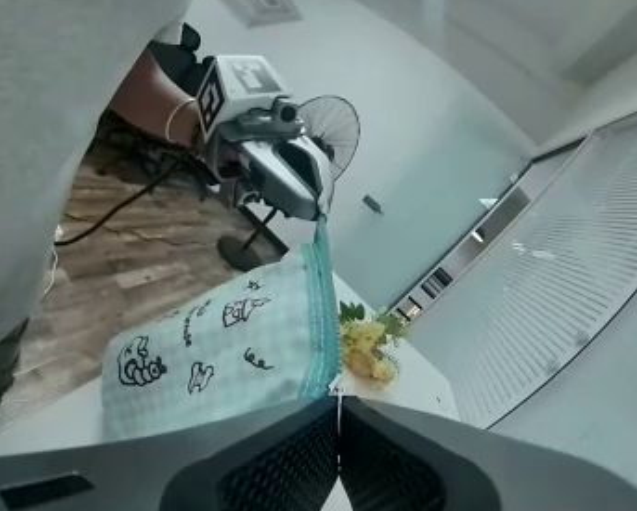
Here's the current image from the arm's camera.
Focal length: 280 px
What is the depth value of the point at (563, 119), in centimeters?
Somewhere near 190.7cm.

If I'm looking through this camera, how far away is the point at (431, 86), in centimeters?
It's 229.1cm away.

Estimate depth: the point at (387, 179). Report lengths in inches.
It's about 97.7in away.

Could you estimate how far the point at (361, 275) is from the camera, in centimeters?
I'd say 265.4cm.

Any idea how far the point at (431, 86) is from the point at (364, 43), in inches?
~32.0in

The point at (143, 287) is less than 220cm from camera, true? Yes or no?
yes

